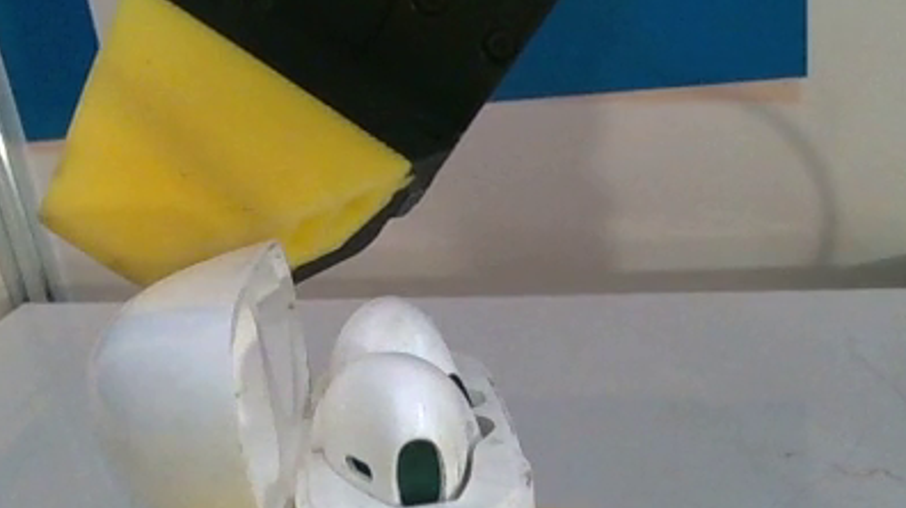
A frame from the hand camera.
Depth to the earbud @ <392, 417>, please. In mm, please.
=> 71 millimetres
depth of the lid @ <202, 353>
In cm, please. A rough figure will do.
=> 7 centimetres
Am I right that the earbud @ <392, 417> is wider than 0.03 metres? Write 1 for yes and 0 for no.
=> 0
